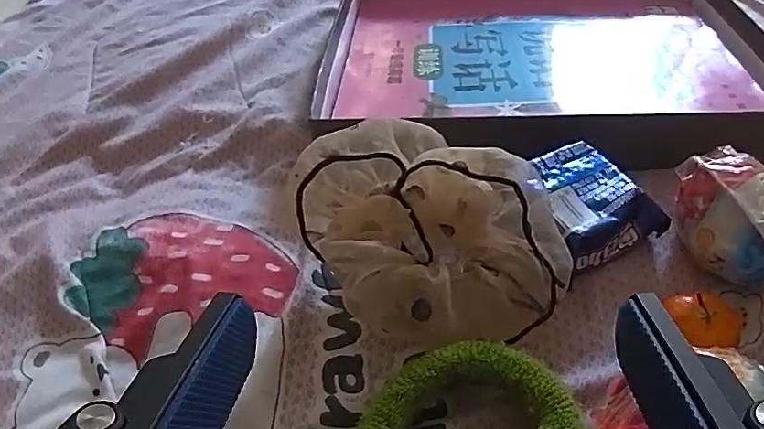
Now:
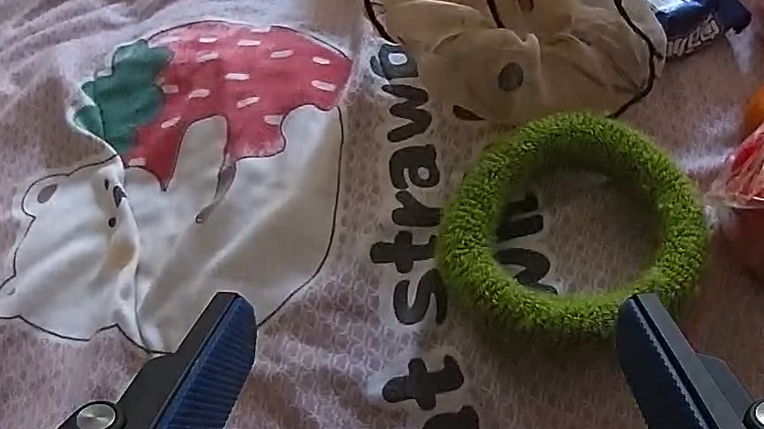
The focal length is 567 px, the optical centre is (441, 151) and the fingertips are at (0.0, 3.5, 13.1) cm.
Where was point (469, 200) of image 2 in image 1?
[378, 417]
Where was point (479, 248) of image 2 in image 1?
out of view
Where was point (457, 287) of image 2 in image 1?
out of view
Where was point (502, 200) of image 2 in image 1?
[410, 415]
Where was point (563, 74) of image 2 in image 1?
[476, 296]
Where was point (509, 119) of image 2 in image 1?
[424, 341]
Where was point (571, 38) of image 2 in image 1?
[480, 269]
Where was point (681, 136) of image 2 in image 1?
[586, 346]
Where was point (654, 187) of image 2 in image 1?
[539, 409]
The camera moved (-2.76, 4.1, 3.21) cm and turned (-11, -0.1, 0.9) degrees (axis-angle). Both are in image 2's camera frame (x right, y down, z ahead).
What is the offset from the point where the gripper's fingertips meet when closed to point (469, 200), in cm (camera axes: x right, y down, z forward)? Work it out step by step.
Match in image 1: (378, 417)
Lens distortion: too large to triangulate
Depth ≈ 15.6 cm
Right of the camera = (x - centre x) × depth / focal length = (469 - 441) × 15.6 / 567 = 0.8 cm
Down from the camera = (y - centre y) × depth / focal length = (200 - 151) × 15.6 / 567 = 1.3 cm
Offset = (right, down, depth) - fingertips = (0.8, 1.3, 15.6) - (0.0, 3.5, 13.1) = (0.8, -2.2, 2.5) cm
If I closed now, would that point be between the fingertips? no
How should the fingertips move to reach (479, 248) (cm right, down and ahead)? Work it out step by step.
Match in image 1: out of view, so can't triangulate
Depth ≈ 14.7 cm
Right of the camera = (x - centre x) × depth / focal length = (479 - 441) × 14.7 / 567 = 1.0 cm
Down from the camera = (y - centre y) × depth / focal length = (248 - 151) × 14.7 / 567 = 2.5 cm
Offset = (right, down, depth) - fingertips = (1.0, 2.5, 14.7) - (0.0, 3.5, 13.1) = (1.0, -1.0, 1.6) cm
If I closed now, would that point be between the fingertips? no
